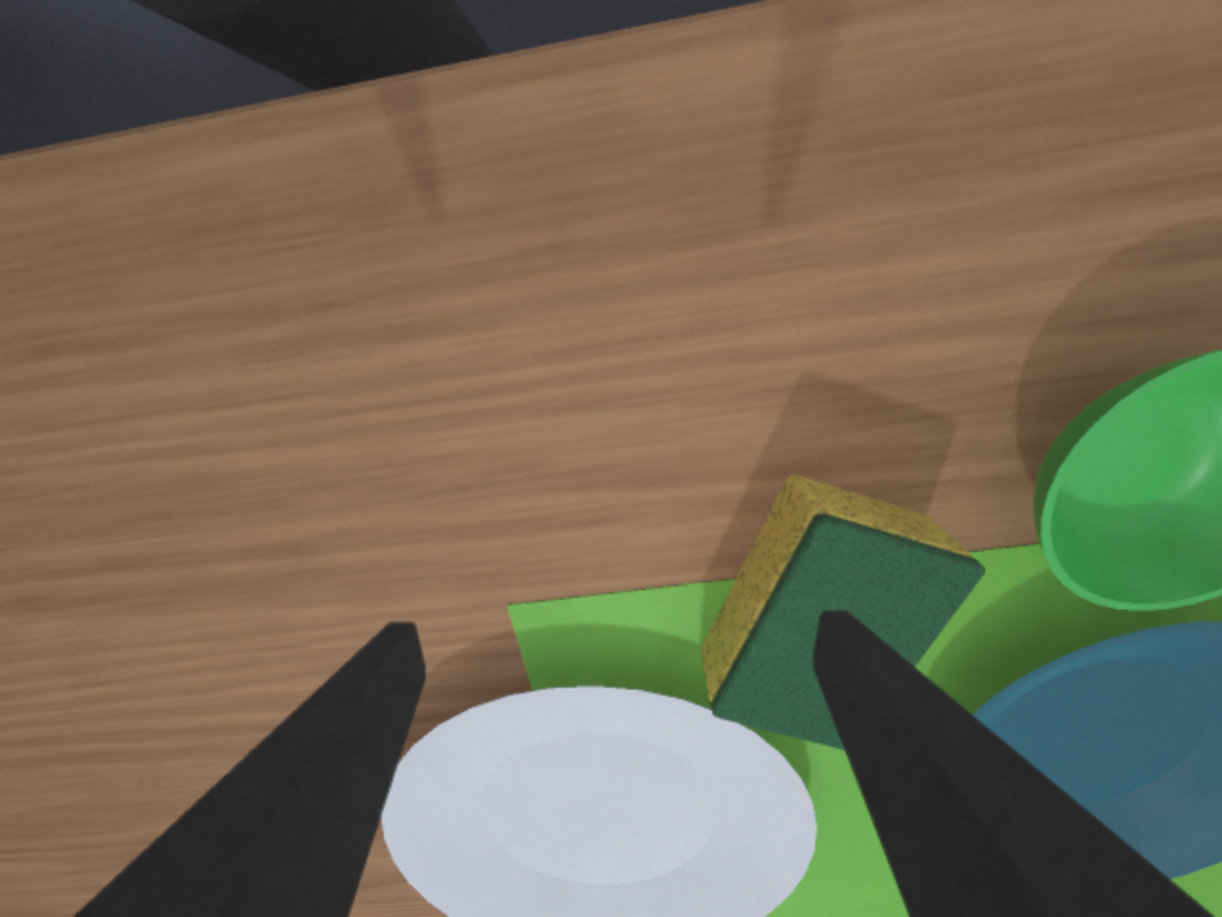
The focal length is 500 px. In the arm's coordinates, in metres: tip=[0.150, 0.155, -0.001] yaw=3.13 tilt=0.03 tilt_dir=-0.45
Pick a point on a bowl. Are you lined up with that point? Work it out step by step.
Bowl: pixel (1138, 491)
Going straight down, the gripper lands at: (620, 478)
Error right in the image ≈ 0.196 m
Error up in the image ≈ -0.007 m
Image right, in the arm's axes = (cos(yaw), sin(yaw)) = (cos(3.13), sin(3.13)) = (-1.000, 0.012)
Image up, in the arm's axes = (-sin(yaw), cos(yaw)) = (-0.012, -1.000)
Move = error right * image right + error up * image up = 0.196 * (-1.000, 0.012) + (-0.007) * (-0.012, -1.000) = (-0.196, 0.009) m
Target = tip + move = (0.150, 0.155) + (-0.196, 0.009) = (-0.046, 0.164) m
Distance to move = sqrt((-0.196)^2 + 0.009^2) = 0.196 m
Lined up (within 0.02 m)? 0.196 >= 0.02, so no
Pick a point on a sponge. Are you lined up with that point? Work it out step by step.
Sponge: pixel (812, 575)
Going straight down, the gripper lands at: (620, 478)
Error right in the image ≈ 0.064 m
Error up in the image ≈ -0.020 m
Image right, in the arm's axes = (cos(yaw), sin(yaw)) = (cos(3.13), sin(3.13)) = (-1.000, 0.012)
Image up, in the arm's axes = (-sin(yaw), cos(yaw)) = (-0.012, -1.000)
Move = error right * image right + error up * image up = 0.064 * (-1.000, 0.012) + (-0.020) * (-0.012, -1.000) = (-0.064, 0.021) m
Target = tip + move = (0.150, 0.155) + (-0.064, 0.021) = (0.086, 0.176) m
Distance to move = sqrt((-0.064)^2 + 0.021^2) = 0.067 m
Lined up (within 0.02 m)? 0.067 >= 0.02, so no
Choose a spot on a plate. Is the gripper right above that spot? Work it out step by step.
Plate: pixel (598, 810)
Going straight down, the gripper lands at: (620, 478)
Error right in the image ≈ -0.016 m
Error up in the image ≈ -0.197 m
Image right, in the arm's axes = (cos(yaw), sin(yaw)) = (cos(3.13), sin(3.13)) = (-1.000, 0.012)
Image up, in the arm's axes = (-sin(yaw), cos(yaw)) = (-0.012, -1.000)
Move = error right * image right + error up * image up = -0.016 * (-1.000, 0.012) + (-0.197) * (-0.012, -1.000) = (0.018, 0.197) m
Target = tip + move = (0.150, 0.155) + (0.018, 0.197) = (0.168, 0.352) m
Distance to move = sqrt(0.018^2 + 0.197^2) = 0.198 m
Lined up (within 0.02 m)? 0.198 >= 0.02, so no
